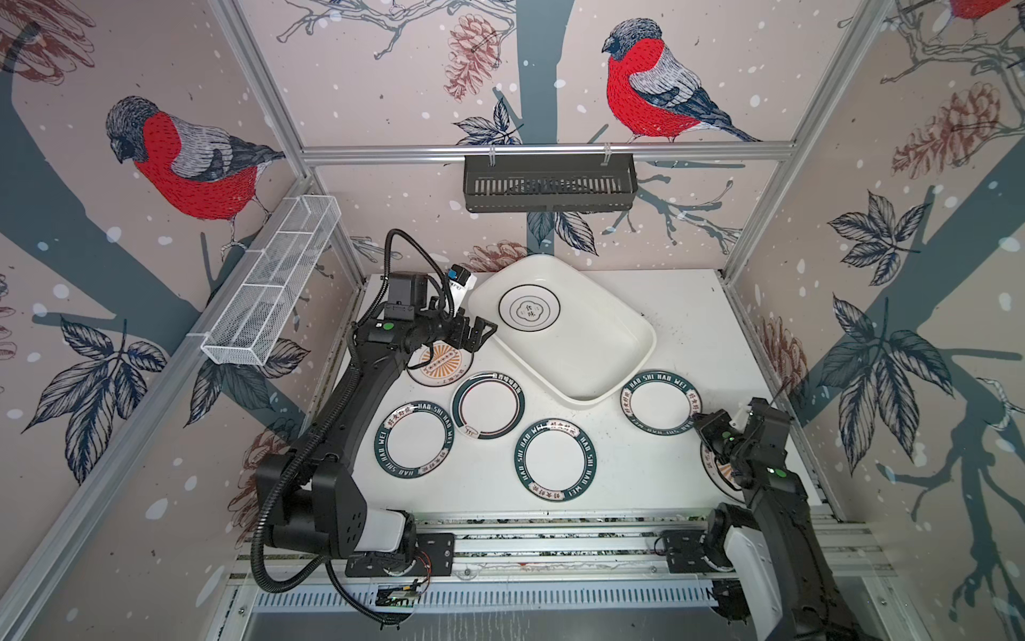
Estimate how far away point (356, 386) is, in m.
0.50
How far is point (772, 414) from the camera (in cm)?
65.5
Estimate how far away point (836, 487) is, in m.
0.86
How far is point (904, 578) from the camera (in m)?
0.72
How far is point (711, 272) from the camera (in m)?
1.24
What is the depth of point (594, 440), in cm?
89.2
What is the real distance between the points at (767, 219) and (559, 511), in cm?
94.2
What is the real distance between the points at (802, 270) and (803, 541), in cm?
65.6
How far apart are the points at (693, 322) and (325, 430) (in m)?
0.98
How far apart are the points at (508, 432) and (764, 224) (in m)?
0.91
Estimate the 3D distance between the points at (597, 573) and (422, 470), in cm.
40.5
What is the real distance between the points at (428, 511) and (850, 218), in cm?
104.8
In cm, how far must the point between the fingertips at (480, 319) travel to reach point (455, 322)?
10.4
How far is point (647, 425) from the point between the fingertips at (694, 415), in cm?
10.6
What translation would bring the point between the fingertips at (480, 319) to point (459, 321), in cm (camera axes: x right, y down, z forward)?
-2.6, 0.0, -10.4
